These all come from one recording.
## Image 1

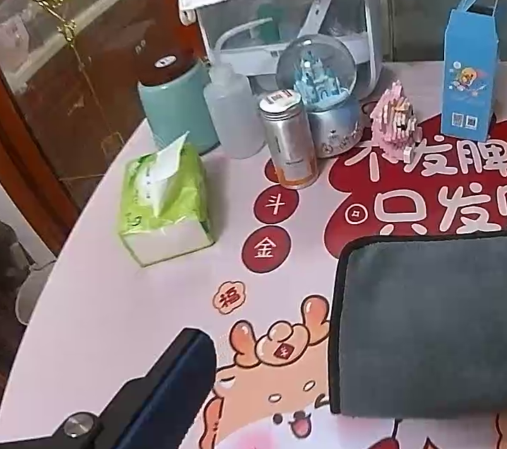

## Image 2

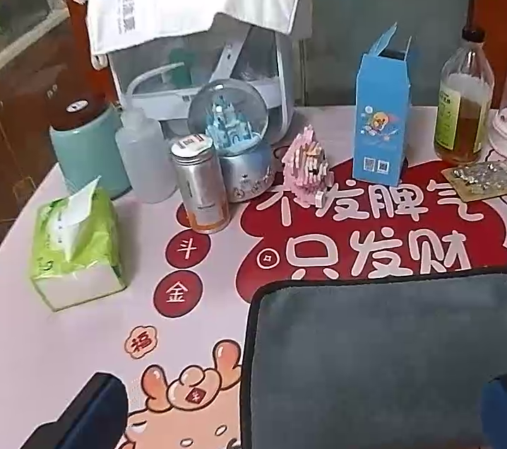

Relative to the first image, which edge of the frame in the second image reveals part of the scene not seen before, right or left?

right

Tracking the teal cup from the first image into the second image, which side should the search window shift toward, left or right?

left

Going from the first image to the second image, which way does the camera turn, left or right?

right

